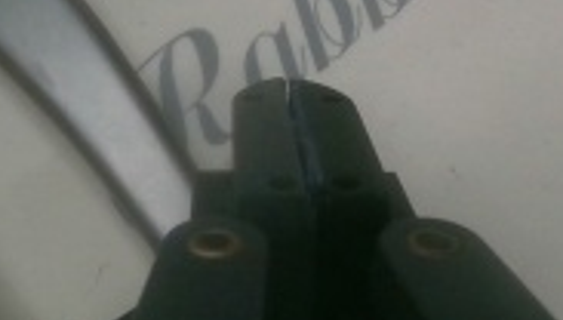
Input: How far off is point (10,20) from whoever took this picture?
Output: 10.9 centimetres
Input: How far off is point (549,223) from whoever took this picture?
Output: 12.0 centimetres
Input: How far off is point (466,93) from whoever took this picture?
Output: 12.2 centimetres
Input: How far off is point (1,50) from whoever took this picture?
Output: 10.9 centimetres
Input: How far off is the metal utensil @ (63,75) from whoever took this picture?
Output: 10.9 centimetres
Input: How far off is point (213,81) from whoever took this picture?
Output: 11.6 centimetres
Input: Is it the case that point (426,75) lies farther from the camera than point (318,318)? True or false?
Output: true
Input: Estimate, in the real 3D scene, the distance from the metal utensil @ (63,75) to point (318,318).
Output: 5.9 centimetres
